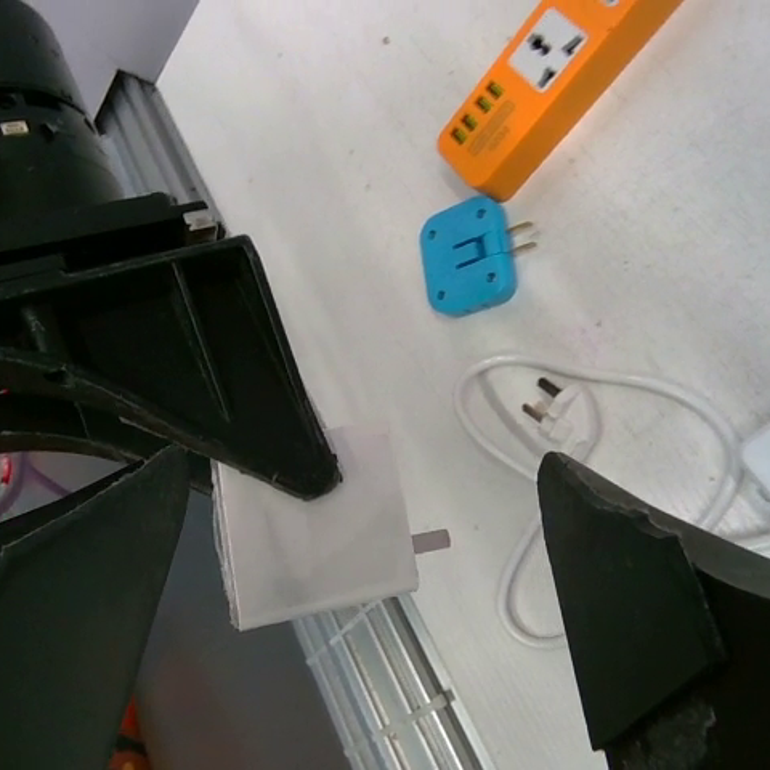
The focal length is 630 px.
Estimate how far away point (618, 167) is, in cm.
33.6
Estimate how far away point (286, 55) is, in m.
0.521
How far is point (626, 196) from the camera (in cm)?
33.2
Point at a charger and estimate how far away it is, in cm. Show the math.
Location: (316, 538)
Endpoints: (216, 546), (405, 503)
Size in the image = sqrt((405 - 216)^2 + (546 - 503)^2) = 194 px
Actual size ≈ 5.7 cm
Distance from the camera = focal length * actual size / size in the image = 630 * 5.7 / 194 = 18.5 cm
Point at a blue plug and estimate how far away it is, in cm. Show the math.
Location: (472, 257)
Endpoints: (460, 203), (476, 311)
Size in the image = sqrt((476 - 460)^2 + (311 - 203)^2) = 109 px
Actual size ≈ 6.7 cm
Distance from the camera = focal length * actual size / size in the image = 630 * 6.7 / 109 = 38.7 cm
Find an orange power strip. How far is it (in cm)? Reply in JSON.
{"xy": [549, 64], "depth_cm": 33.1}
